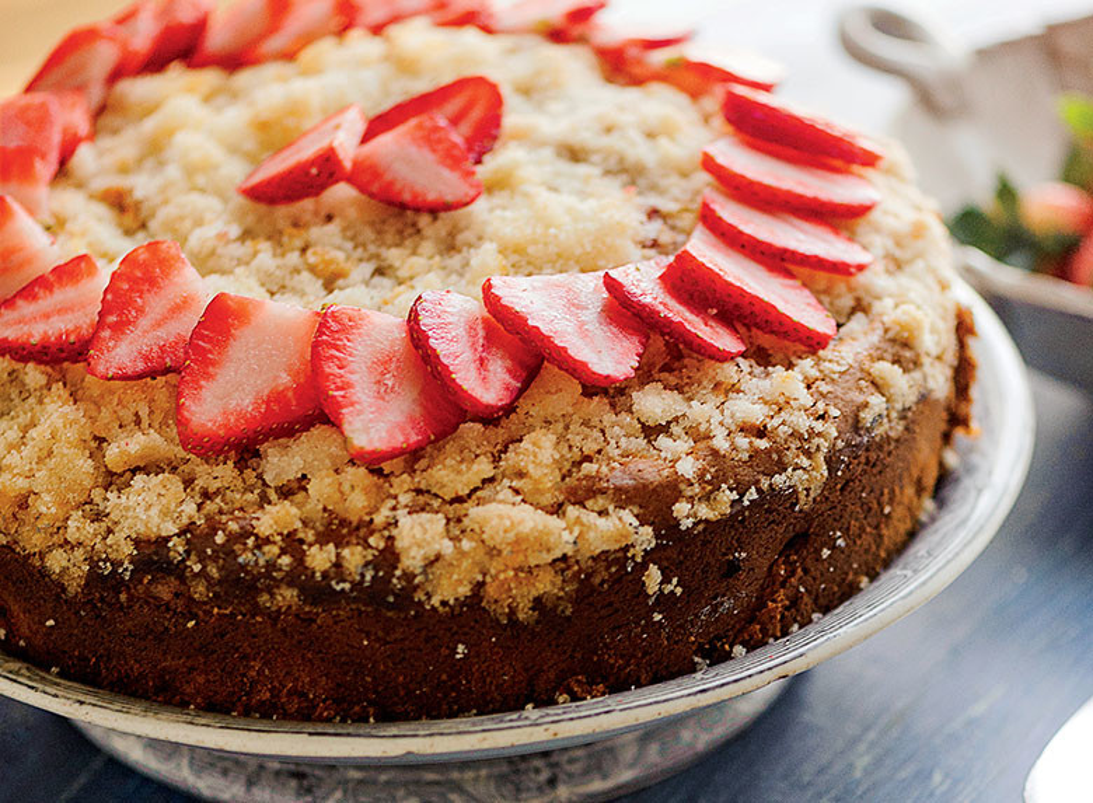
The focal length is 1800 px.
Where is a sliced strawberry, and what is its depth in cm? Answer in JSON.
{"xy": [786, 181], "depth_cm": 38.2}
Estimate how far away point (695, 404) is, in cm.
34.3
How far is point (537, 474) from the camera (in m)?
0.330
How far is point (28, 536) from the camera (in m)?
0.337
